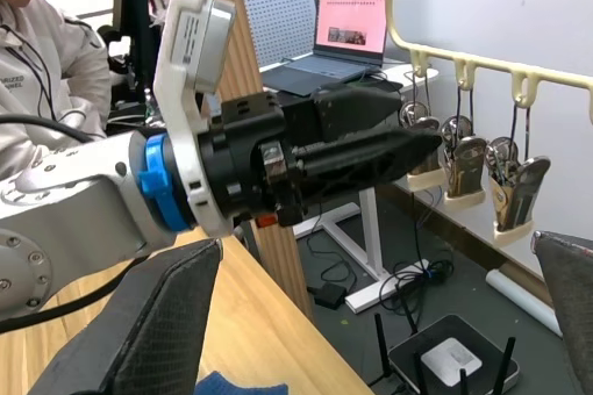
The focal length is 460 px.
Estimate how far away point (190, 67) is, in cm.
20.1
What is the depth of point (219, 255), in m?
0.103
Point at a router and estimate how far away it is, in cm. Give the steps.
Position in the image: (451, 359)
Opposite edges: (383, 367), (517, 376)
Size in pixels = √((517 − 383)² + (376 − 367)²) = 134 px
True size ≈ 29.2 cm
Distance = focal length × true size / size in pixels = 460 × 29.2 / 134 = 100.2 cm
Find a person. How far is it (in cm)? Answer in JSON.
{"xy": [26, 29], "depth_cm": 89.6}
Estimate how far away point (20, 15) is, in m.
0.892
